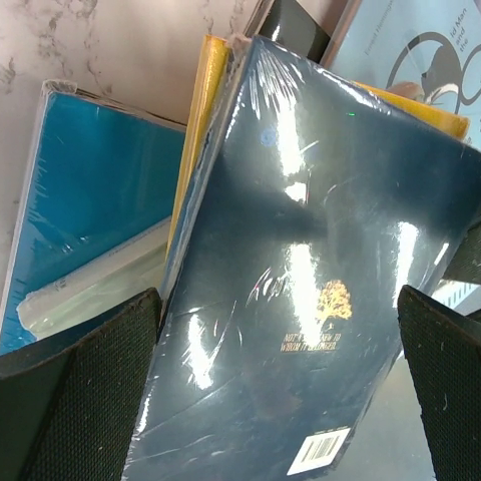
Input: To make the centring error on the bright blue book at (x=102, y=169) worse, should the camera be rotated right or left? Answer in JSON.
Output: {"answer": "right"}
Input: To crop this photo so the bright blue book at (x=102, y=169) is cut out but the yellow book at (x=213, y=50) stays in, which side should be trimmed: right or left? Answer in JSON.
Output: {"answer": "left"}
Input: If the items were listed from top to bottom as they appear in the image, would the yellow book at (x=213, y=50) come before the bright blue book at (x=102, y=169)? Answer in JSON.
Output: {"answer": "yes"}
